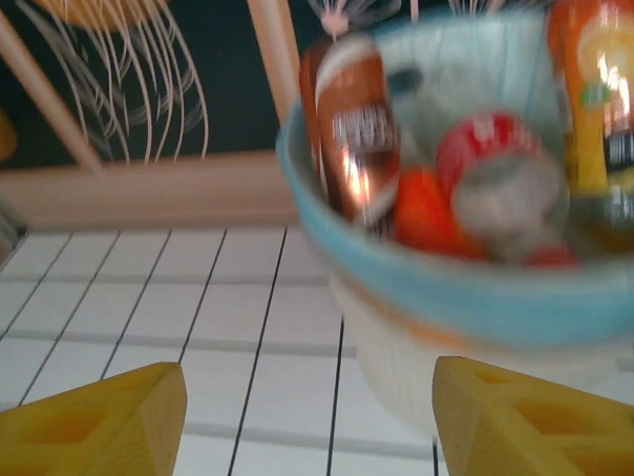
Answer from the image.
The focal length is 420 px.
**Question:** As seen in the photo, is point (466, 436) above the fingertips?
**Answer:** nope

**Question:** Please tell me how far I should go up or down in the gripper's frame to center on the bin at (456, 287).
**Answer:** 0.032 m down

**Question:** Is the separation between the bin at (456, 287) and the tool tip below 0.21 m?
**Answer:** yep

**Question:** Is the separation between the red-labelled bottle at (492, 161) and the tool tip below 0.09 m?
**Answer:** nope

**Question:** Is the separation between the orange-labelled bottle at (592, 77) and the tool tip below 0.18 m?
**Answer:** nope

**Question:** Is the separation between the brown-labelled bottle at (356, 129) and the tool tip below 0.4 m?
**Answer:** yep

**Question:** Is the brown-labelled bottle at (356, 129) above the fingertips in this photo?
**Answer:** yep

